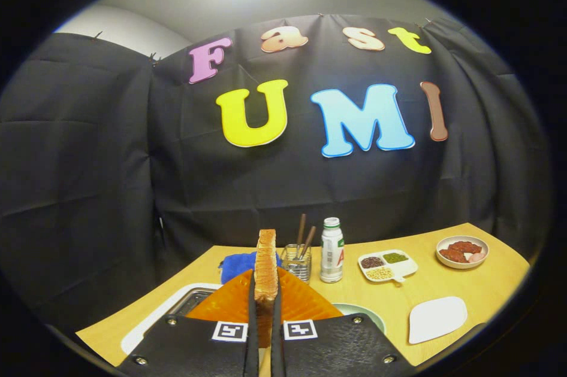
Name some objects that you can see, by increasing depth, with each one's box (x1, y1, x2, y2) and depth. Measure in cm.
white divided dish: [357, 249, 418, 282]; 40.9 cm
white bottle: [319, 217, 345, 283]; 44.2 cm
blue cloth: [221, 252, 282, 284]; 51.2 cm
blue letter M: [310, 84, 415, 157]; 63.5 cm
yellow letter U: [216, 80, 288, 147]; 77.5 cm

